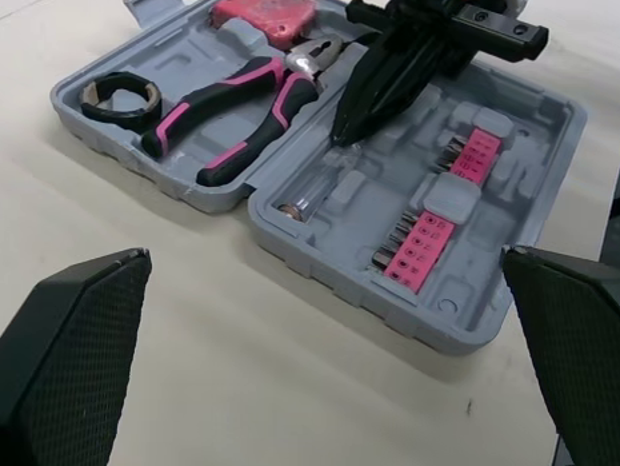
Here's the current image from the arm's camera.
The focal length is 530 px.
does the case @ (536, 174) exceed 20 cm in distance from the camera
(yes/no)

yes

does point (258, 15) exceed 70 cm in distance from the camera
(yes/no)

no

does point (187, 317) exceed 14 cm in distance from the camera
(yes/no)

yes

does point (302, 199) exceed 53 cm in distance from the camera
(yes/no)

no

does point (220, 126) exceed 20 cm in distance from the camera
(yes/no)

yes

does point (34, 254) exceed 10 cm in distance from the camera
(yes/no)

yes

